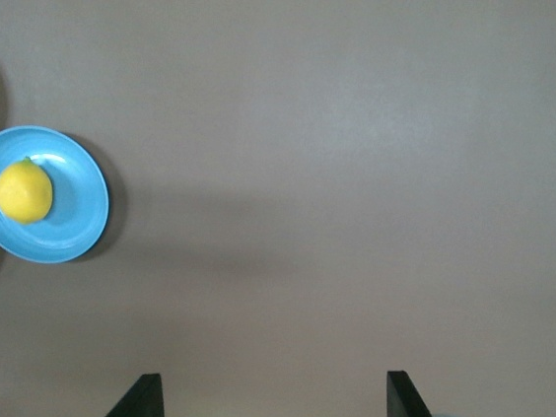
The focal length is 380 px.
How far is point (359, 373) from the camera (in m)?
0.64
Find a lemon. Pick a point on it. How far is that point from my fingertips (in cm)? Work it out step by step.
Where the fingertips would meet: at (276, 377), depth ≈ 16.4 cm
Lemon: at (24, 191), depth ≈ 51.4 cm
Ahead = object depth − fingertip depth = 51.4 − 16.4 = 35.0 cm
Right of the fingertips ≈ -36.6 cm
Down from the fingertips ≈ -12.3 cm
Straight-line distance = √(ahead² + right² + down²) = √(35.0² + (-36.6)² + (-12.3)²) = 52.1 cm
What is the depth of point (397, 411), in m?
0.13
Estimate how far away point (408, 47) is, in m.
0.52
